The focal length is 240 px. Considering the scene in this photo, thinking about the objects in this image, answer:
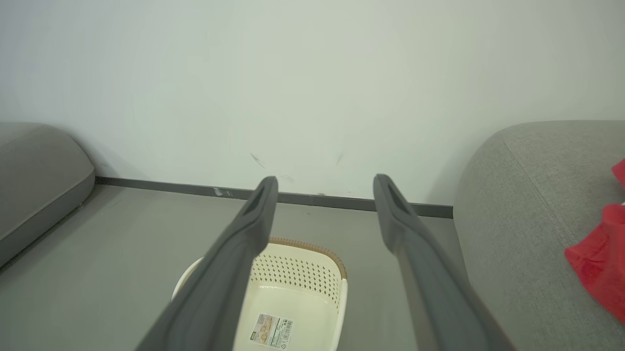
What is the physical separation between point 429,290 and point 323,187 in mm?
654

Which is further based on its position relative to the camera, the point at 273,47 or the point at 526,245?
the point at 273,47

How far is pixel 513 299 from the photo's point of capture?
0.275 meters

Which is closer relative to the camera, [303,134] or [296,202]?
[303,134]

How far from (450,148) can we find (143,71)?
0.792 m

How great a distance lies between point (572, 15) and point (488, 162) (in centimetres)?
25.8

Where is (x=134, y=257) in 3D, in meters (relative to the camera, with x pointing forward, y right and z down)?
(0.690, -0.526, 0.245)

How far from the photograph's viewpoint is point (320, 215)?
746 mm

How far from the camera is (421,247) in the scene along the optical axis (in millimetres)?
71

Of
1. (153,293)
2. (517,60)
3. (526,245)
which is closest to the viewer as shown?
(526,245)

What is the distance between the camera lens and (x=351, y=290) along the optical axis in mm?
544

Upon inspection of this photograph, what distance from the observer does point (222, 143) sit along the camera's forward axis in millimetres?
707

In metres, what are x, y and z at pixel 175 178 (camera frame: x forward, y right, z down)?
(0.874, -0.506, 0.016)

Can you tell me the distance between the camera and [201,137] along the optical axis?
2.350ft

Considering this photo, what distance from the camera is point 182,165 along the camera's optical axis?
2.673 ft

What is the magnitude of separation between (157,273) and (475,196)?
0.772 m

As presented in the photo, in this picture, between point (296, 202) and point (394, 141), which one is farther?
point (296, 202)

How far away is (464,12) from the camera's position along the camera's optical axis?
385 millimetres

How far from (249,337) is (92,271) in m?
0.542

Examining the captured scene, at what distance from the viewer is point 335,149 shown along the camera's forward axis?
0.618 m

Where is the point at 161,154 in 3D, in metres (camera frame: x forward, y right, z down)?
(0.812, -0.520, -0.068)

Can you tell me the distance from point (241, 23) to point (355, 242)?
1.910 feet

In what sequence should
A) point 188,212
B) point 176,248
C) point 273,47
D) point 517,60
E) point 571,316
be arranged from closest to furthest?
point 571,316 → point 517,60 → point 273,47 → point 176,248 → point 188,212
